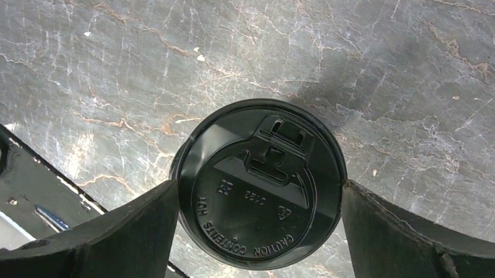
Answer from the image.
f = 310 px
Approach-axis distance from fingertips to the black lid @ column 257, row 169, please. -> About 0.5cm
